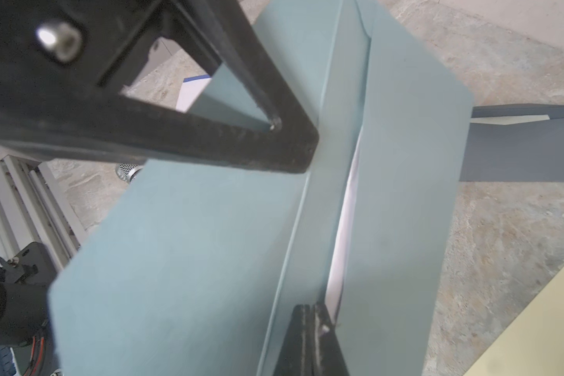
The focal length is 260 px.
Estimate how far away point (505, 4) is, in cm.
43.7
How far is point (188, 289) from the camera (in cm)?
7.5
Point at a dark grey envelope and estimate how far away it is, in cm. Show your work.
Location: (531, 149)
Edge pixels: (537, 181), (538, 104)
Span in the image = sqrt((538 - 537)^2 + (181 - 104)^2) = 77 px
Physical span ≈ 11.2 cm
Distance = focal length * physical span / span in the image = 260 * 11.2 / 77 = 37.8 cm
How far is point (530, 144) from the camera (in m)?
0.367
